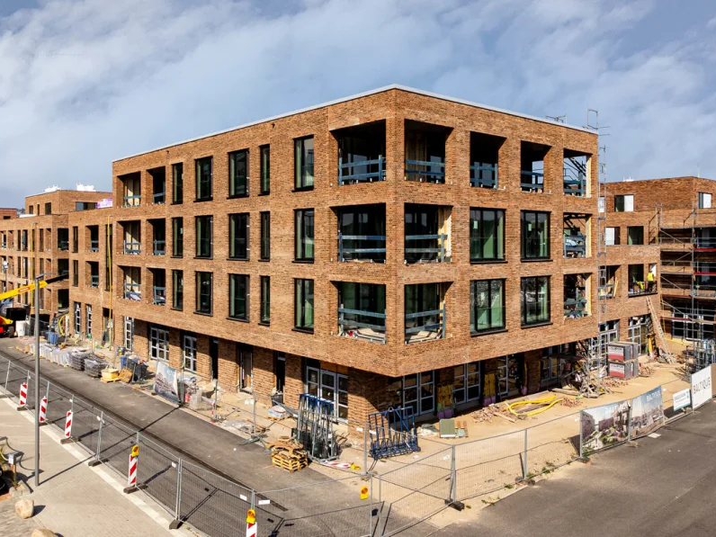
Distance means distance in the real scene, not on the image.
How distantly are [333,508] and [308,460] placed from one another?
3970 mm

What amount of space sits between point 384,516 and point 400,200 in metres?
10.8

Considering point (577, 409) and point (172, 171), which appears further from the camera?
point (172, 171)

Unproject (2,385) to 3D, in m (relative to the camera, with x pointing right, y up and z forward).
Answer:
(-19.42, -6.38, 31.45)

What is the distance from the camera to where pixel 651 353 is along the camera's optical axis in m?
39.8

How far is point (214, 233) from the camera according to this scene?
1205 inches

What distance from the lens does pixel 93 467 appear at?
20.0 m

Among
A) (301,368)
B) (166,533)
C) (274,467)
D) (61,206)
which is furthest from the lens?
(61,206)

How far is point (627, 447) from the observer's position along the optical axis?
22.1 meters

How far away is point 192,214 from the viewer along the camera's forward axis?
3198 cm

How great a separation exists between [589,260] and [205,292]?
68.8ft

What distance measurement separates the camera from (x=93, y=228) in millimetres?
46473

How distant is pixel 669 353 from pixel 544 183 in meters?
20.5

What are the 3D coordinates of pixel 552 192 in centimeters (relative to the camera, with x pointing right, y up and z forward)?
(954, 370, 2747)

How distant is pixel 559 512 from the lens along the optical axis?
1644 centimetres

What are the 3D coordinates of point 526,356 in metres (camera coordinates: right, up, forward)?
(8.89, -4.64, 29.58)

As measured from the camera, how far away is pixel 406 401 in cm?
2489

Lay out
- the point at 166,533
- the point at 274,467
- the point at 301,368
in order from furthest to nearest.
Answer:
1. the point at 301,368
2. the point at 274,467
3. the point at 166,533

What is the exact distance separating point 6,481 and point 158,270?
1896 cm

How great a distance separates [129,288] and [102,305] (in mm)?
5020

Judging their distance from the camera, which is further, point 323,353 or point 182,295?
point 182,295

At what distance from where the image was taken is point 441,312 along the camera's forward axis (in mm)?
22994

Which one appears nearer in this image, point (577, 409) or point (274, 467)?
point (274, 467)
